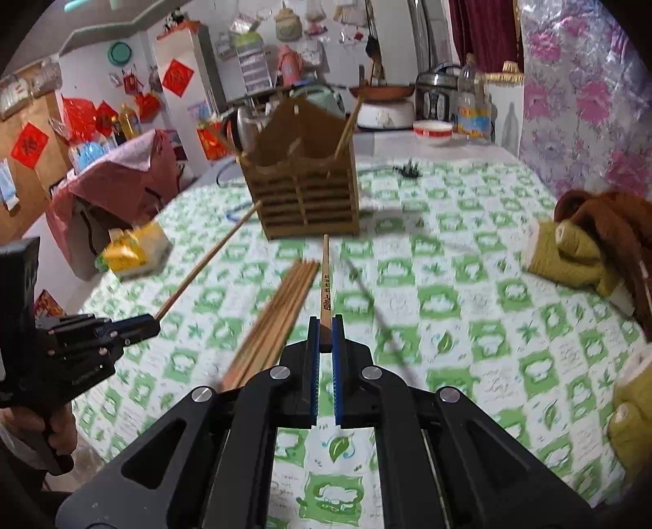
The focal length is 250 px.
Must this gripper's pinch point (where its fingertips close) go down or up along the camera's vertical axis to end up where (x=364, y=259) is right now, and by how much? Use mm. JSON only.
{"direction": "up", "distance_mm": 37}

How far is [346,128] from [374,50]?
7.216 ft

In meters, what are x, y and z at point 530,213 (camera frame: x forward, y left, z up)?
(0.318, -0.347, 0.081)

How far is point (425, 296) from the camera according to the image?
0.821 ft

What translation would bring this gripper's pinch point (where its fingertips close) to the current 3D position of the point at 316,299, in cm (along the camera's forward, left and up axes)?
(14.8, 1.2, -0.7)

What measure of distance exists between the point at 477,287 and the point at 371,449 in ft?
0.654

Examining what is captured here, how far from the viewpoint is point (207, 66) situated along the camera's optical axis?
1.697 meters

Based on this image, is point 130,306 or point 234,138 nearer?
point 130,306

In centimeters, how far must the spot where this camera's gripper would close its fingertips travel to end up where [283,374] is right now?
5.7

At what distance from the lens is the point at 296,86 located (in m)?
1.686

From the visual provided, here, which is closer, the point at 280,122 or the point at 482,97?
the point at 280,122

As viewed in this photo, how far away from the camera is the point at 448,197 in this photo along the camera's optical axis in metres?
0.386

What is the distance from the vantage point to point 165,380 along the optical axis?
0.713 ft

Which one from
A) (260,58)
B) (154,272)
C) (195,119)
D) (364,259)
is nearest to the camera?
(364,259)

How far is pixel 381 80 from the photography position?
1754 millimetres

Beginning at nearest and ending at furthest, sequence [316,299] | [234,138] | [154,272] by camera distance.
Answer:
[316,299], [154,272], [234,138]

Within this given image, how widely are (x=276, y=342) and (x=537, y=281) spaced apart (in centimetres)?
31.2

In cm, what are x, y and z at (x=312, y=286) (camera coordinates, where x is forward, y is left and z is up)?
(29.4, 1.6, -3.0)

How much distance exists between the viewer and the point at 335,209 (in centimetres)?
33.3

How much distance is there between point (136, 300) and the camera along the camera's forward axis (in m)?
0.327

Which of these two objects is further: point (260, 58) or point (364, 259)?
point (260, 58)

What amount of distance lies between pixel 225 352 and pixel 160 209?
6.568 ft

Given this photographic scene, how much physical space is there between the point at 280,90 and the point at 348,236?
1957mm

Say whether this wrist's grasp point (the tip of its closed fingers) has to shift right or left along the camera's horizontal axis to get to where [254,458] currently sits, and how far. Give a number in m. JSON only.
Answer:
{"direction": "left", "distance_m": 0.017}

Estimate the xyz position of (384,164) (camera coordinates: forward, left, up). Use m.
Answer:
(0.537, -0.133, 0.222)

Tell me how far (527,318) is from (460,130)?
26.03 inches

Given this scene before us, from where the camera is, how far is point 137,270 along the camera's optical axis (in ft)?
1.215
